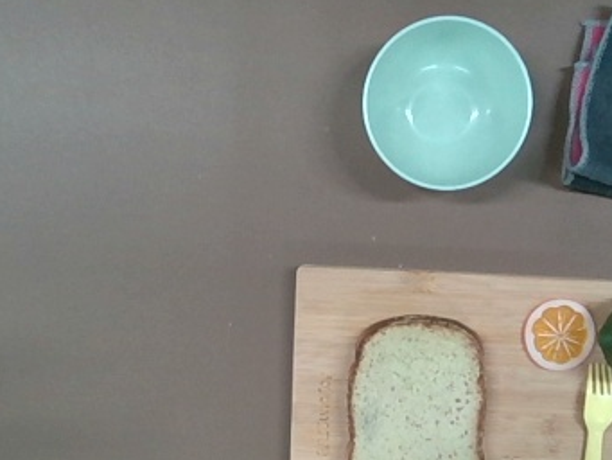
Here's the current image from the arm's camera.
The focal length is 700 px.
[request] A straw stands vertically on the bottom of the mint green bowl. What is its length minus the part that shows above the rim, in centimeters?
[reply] 3.7
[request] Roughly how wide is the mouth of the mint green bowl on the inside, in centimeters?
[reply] 10.7
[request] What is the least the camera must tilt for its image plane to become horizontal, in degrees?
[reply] 6
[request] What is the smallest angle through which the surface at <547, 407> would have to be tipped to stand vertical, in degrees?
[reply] 88
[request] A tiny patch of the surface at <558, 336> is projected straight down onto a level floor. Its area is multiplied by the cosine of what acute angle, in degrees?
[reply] 2
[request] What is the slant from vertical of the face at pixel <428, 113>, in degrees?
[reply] 83
